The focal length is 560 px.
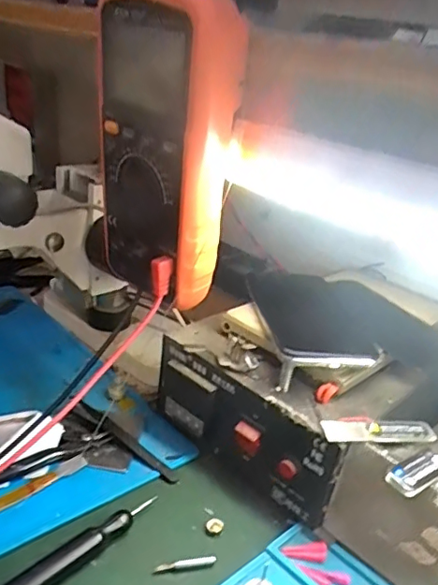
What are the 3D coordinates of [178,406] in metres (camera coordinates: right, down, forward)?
(-0.032, 0.090, 0.432)

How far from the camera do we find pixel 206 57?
29.2cm

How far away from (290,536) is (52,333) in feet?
1.026

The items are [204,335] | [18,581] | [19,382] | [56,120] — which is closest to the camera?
[18,581]

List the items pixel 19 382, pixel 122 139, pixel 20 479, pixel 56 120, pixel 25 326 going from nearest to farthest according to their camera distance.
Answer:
pixel 122 139
pixel 20 479
pixel 19 382
pixel 25 326
pixel 56 120

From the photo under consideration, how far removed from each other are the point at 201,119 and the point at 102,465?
0.258 meters

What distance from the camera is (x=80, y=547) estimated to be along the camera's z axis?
329 mm

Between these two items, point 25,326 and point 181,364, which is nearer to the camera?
point 181,364

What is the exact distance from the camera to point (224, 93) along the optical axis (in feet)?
1.034

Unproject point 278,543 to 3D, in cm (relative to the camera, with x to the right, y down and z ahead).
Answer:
(4.0, 16.8, 36.4)

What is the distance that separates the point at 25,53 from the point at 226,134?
544 mm

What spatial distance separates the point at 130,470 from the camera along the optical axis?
408 mm

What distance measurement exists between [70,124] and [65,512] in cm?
84.1

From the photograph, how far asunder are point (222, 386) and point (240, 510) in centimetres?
9.1

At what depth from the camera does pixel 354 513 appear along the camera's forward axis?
1.163ft

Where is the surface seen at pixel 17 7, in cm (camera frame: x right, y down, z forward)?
(-20.7, -29.0, 58.5)

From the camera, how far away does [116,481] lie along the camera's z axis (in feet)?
1.300

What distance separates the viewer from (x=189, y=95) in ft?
0.973

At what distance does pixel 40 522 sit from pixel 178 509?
9.4cm

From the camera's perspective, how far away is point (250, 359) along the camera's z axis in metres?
0.403

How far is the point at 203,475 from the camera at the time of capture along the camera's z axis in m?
0.419

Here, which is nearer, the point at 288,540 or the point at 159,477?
the point at 288,540

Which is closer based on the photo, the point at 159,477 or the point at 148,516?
the point at 148,516
